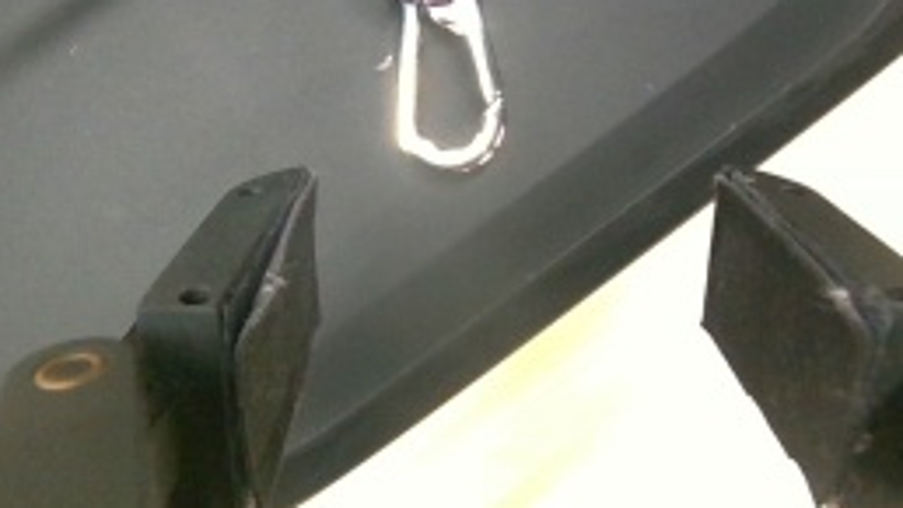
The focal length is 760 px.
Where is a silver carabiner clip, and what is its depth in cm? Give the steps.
Pixel: (453, 15)
Endpoints: (400, 54), (488, 54)
Size in pixels = 488 - 400 = 88 px
Physical size ≈ 1.9 cm
Distance = focal length * physical size / size in pixels = 760 * 1.9 / 88 = 16.4 cm
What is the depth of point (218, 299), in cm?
7.1
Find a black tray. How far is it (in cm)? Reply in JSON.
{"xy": [50, 22], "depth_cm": 15.7}
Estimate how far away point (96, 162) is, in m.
0.157
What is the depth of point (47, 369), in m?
0.067
